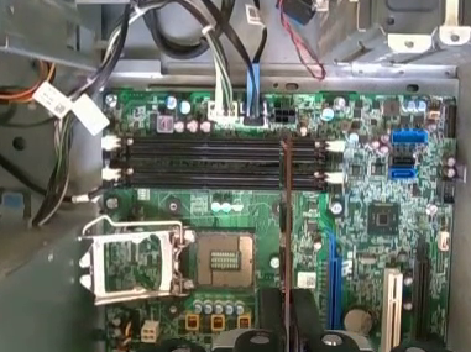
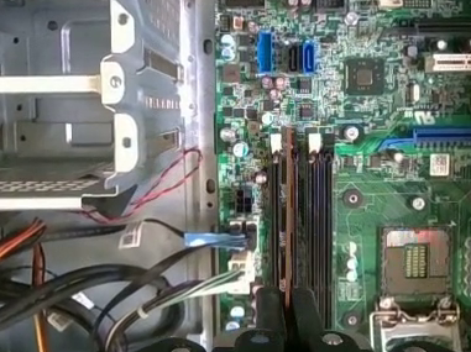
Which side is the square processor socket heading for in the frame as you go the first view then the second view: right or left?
right

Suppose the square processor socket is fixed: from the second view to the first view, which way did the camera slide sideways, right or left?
right

